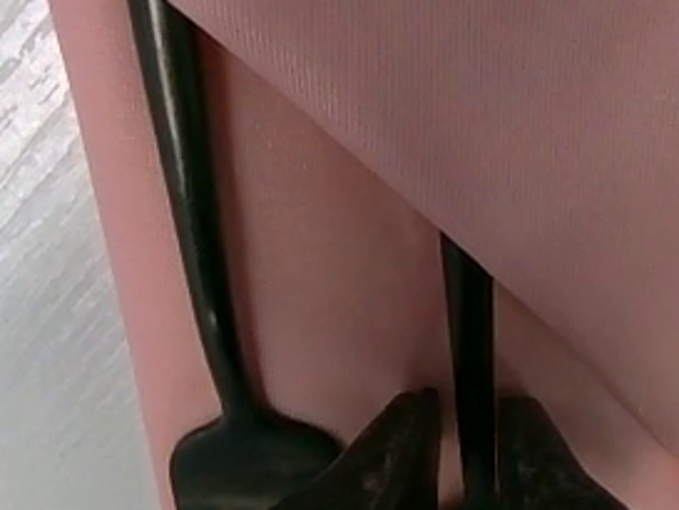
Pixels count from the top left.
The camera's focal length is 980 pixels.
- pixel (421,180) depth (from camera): 0.13 m
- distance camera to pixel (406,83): 0.13 m
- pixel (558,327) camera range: 0.14 m
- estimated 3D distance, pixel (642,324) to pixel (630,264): 0.01 m
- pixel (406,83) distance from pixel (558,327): 0.04 m
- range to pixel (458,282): 0.14 m
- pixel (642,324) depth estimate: 0.14 m
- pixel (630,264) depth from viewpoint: 0.14 m
